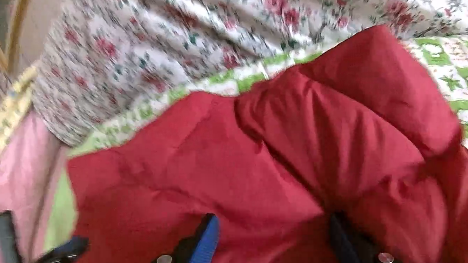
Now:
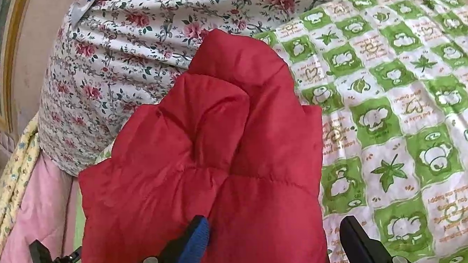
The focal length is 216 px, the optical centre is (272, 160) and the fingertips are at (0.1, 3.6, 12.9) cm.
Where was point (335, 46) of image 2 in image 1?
[461, 98]
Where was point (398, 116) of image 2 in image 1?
out of view
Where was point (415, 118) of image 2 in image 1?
out of view
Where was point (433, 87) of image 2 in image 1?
out of view
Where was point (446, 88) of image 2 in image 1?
out of view
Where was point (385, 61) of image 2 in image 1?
out of view
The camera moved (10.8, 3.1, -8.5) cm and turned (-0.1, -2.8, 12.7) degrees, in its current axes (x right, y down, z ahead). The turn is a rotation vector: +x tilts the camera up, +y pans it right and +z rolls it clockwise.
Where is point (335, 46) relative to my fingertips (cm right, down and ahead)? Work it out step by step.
Same point in image 1: (461, 98)
Lens distortion: too large to triangulate
Estimated depth ≈ 22.9 cm
Right of the camera ≈ 7.7 cm
Down from the camera ≈ -13.8 cm
Offset = (right, down, depth) − fingertips = (7.7, -13.8, 22.9) − (0.1, 3.6, 12.9) = (7.6, -17.4, 10.0) cm
Between the fingers? no
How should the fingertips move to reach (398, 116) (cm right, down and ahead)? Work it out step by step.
Same point in image 1: out of view, so can't triangulate
Estimated depth ≈ 15.8 cm
Right of the camera ≈ 10.7 cm
Down from the camera ≈ -3.7 cm
Offset = (right, down, depth) − fingertips = (10.7, -3.7, 15.8) − (0.1, 3.6, 12.9) = (10.6, -7.3, 2.9) cm
Between the fingers? no
